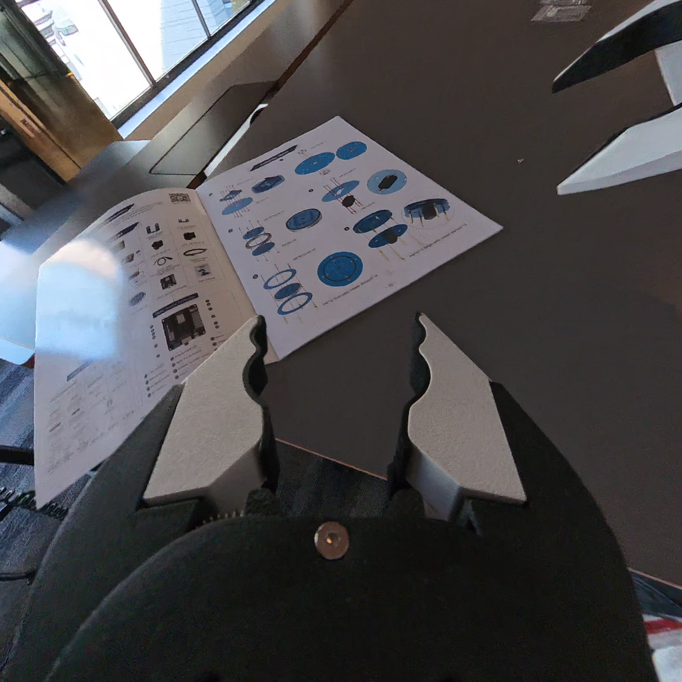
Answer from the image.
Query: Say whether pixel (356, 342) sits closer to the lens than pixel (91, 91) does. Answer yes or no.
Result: Yes
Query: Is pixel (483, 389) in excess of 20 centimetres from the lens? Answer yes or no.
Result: No
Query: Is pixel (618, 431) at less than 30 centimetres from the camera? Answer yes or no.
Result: Yes
